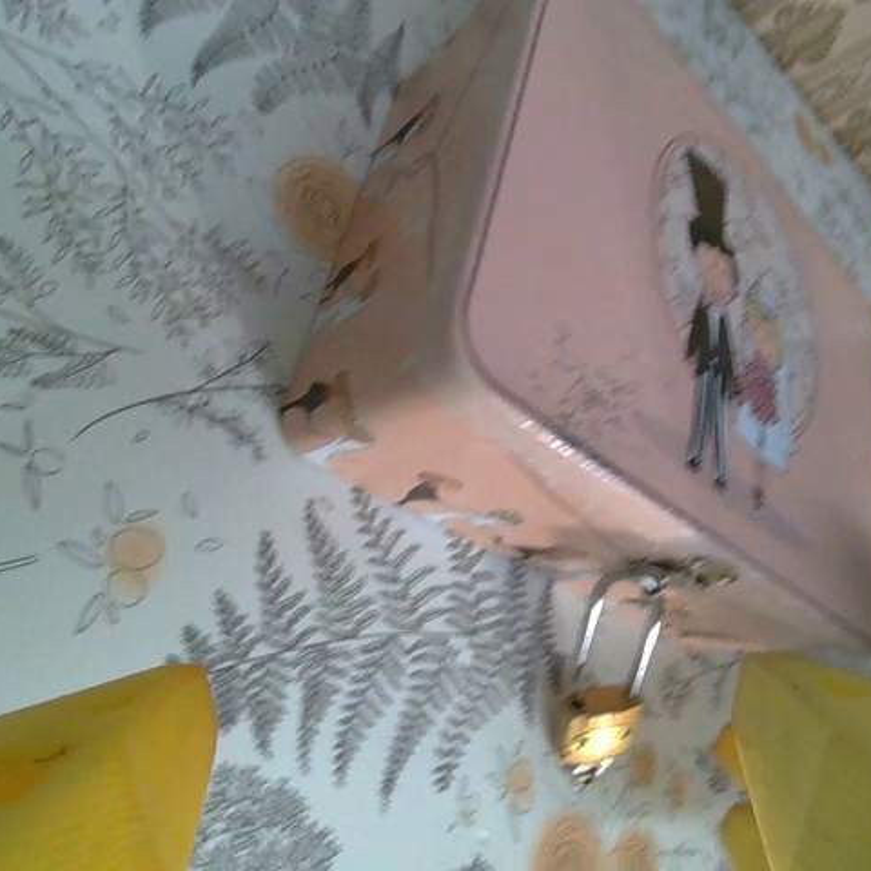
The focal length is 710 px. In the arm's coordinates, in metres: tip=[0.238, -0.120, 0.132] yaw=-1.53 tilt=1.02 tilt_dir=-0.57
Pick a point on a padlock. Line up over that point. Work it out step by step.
Padlock: pixel (601, 717)
Spot straight below the gripper: (154, 685)
Error right in the picture ≈ 0.145 m
Error up in the picture ≈ -0.013 m
Picture right, in the arm's axes = (cos(yaw), sin(yaw)) = (cos(-1.53), sin(-1.53)) = (0.041, -0.999)
Picture up, in the arm's axes = (-sin(yaw), cos(yaw)) = (0.999, 0.041)
Move = error right · picture right + error up · picture up = 0.145 · (0.041, -0.999) + (-0.013) · (0.999, 0.041) = (-0.007, -0.145) m
Target = tip + move = (0.238, -0.120) + (-0.007, -0.145) = (0.231, -0.265) m
Length of the move = √((-0.007)² + (-0.145)²) = 0.145 m
Lined up to begin with (within 0.02 m)? 0.145 ≥ 0.02, so no
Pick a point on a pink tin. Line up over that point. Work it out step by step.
Pink tin: pixel (654, 327)
Spot straight below the gripper: (154, 685)
Error right in the picture ≈ 0.099 m
Error up in the picture ≈ 0.098 m
Picture right, in the arm's axes = (cos(yaw), sin(yaw)) = (cos(-1.53), sin(-1.53)) = (0.041, -0.999)
Picture up, in the arm's axes = (-sin(yaw), cos(yaw)) = (0.999, 0.041)
Move = error right · picture right + error up · picture up = 0.099 · (0.041, -0.999) + 0.098 · (0.999, 0.041) = (0.102, -0.095) m
Target = tip + move = (0.238, -0.120) + (0.102, -0.095) = (0.340, -0.215) m
Length of the move = √(0.102² + (-0.095)²) = 0.139 m
Lined up to begin with (within 0.02 m)? 0.139 ≥ 0.02, so no
